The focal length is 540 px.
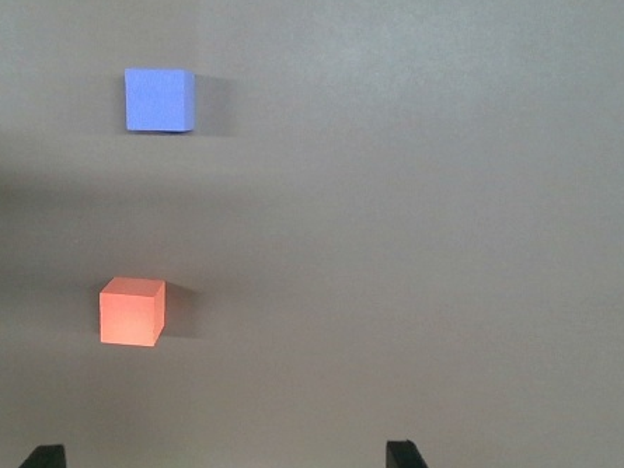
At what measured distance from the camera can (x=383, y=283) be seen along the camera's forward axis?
655 millimetres

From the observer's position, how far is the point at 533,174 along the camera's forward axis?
2.070 ft

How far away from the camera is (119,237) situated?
0.63 m

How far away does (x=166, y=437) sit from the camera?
69.5 cm

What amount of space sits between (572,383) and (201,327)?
0.47 m

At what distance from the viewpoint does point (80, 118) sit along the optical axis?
0.60 meters

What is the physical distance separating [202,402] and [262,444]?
3.87 inches

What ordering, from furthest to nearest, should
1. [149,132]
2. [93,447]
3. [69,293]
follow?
[93,447] → [69,293] → [149,132]

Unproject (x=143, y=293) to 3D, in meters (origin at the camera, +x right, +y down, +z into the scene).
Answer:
(-0.191, 0.068, 0.599)

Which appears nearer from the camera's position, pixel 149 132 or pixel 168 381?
pixel 149 132

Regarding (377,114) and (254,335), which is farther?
(254,335)

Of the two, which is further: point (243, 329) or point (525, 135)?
point (243, 329)

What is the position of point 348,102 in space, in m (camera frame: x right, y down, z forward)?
(0.039, -0.143, 0.606)

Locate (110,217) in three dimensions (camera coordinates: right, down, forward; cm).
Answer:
(-23.9, -1.9, 62.5)

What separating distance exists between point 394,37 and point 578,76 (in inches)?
7.90

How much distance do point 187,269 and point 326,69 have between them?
280 mm

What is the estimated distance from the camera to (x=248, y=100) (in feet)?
1.97

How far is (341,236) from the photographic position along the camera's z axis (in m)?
0.64

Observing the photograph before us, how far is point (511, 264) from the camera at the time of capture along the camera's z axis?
0.65 metres

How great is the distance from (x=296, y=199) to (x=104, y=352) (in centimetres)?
31.2

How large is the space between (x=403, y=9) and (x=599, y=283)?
1.274ft

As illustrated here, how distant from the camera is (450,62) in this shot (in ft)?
1.97

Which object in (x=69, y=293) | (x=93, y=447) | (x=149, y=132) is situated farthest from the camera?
(x=93, y=447)
